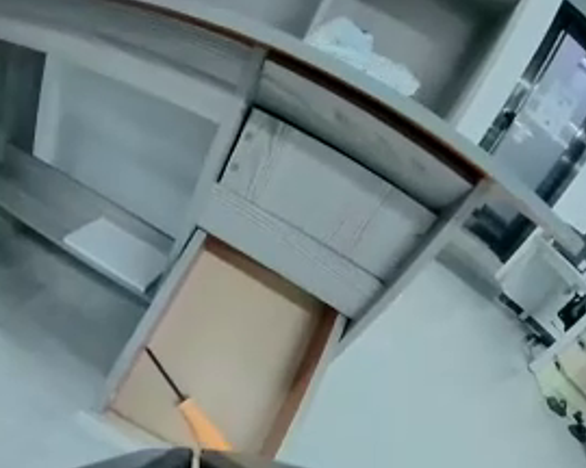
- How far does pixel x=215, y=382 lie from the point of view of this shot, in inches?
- 14 in
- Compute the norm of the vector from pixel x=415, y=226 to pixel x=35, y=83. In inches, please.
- 34 in
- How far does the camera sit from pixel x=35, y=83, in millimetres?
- 614 mm
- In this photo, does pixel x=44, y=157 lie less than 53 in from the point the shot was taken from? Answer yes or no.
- Yes
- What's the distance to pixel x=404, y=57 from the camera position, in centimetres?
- 60 cm
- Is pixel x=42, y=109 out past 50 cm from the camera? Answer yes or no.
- Yes
